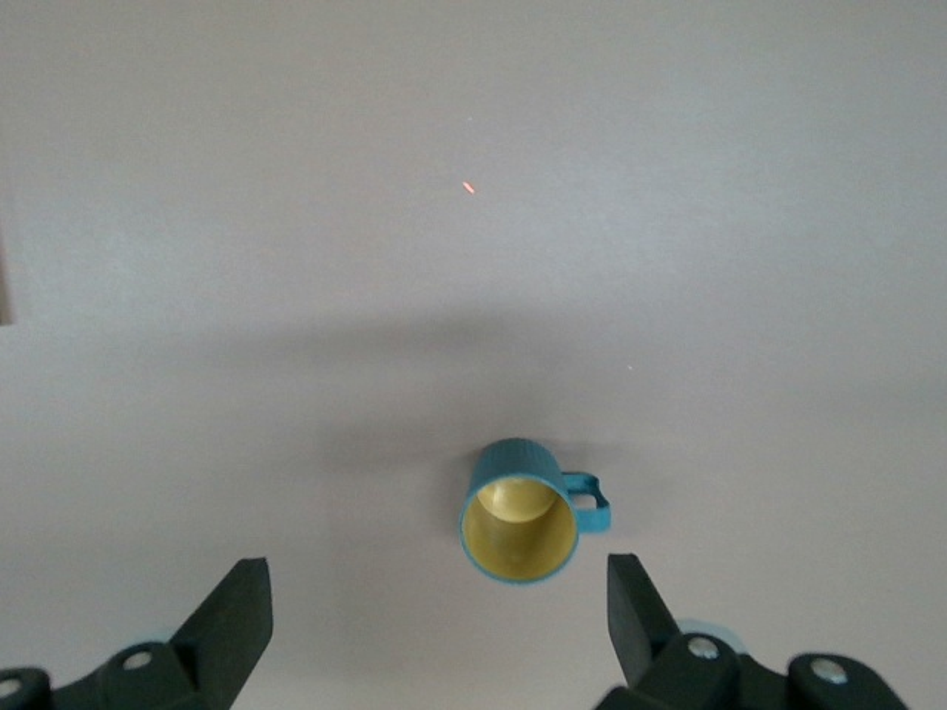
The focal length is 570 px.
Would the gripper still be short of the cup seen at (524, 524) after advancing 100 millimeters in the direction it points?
Yes.

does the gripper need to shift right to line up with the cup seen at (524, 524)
Yes.

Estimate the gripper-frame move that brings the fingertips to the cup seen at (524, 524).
Right: 53 millimeters; down: 116 millimeters; forward: 303 millimeters.

